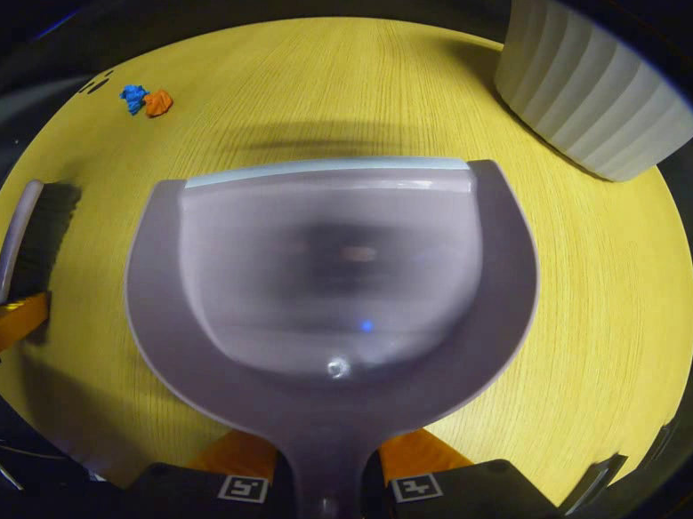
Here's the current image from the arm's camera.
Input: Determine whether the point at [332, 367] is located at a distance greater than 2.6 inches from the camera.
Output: Yes.
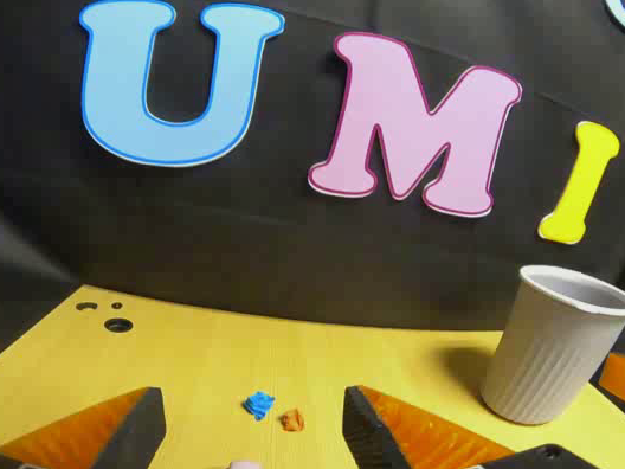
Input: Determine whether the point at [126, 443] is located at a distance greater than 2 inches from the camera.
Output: Yes.
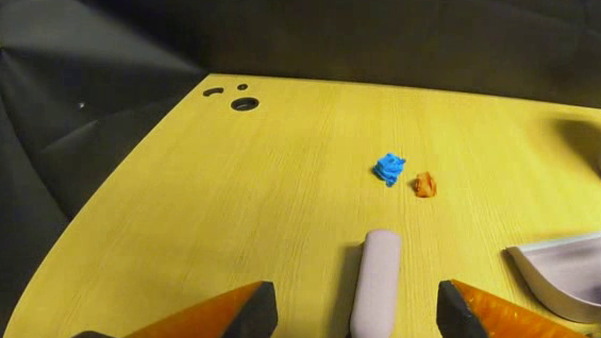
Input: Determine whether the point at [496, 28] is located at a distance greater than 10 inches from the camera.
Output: Yes.
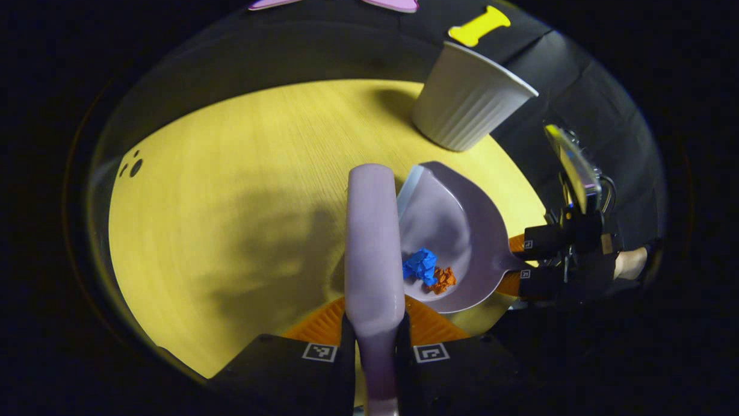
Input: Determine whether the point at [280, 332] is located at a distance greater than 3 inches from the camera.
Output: Yes.
